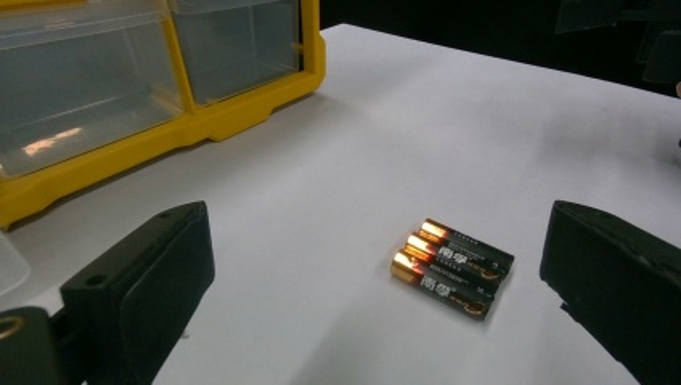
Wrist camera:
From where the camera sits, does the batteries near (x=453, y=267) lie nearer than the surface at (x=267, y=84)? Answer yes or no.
yes
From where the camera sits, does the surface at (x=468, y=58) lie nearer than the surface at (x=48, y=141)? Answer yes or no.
no
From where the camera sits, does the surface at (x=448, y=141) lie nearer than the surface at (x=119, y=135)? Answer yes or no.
no
